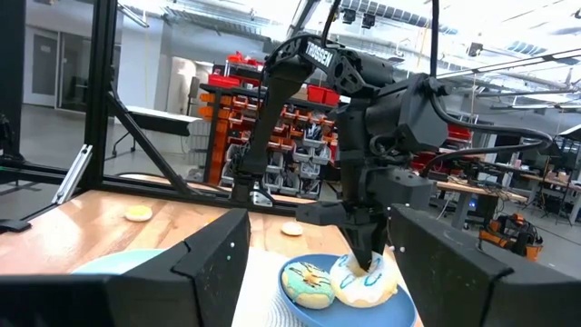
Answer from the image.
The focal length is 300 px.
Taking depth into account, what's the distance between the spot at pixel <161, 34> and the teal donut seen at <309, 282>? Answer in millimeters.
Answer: 5334 millimeters
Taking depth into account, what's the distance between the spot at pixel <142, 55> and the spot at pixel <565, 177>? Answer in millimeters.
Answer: 6475 millimeters
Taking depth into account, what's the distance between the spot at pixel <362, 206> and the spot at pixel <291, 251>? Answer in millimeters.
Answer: 273 millimeters
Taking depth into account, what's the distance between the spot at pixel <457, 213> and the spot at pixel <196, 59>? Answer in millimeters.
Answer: 4424 millimeters
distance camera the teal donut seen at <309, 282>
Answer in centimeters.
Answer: 40.6 centimeters
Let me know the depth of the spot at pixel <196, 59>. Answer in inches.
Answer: 192.5 inches
